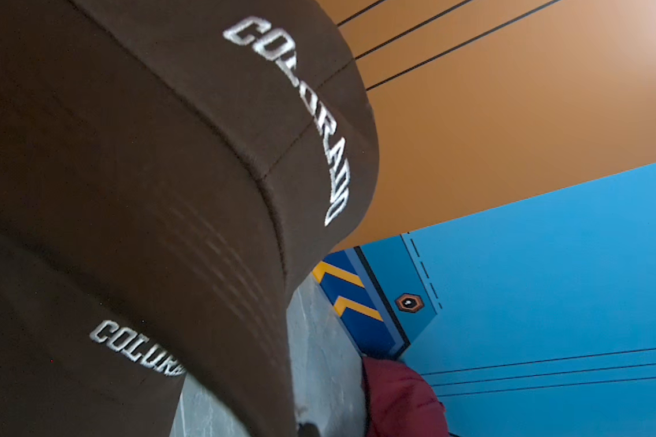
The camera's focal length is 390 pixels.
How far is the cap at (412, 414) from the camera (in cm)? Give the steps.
Physical size ~ 12.6 cm
Edges: (369, 417), (444, 413)
Size in the image = sqrt((444 - 369)**2 + (417 - 413)**2) = 75 px
Distance = focal length * physical size / size in the image = 390 * 12.6 / 75 = 65.5 cm
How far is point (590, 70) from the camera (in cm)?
39.6
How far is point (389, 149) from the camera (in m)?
0.487
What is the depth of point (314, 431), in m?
0.091
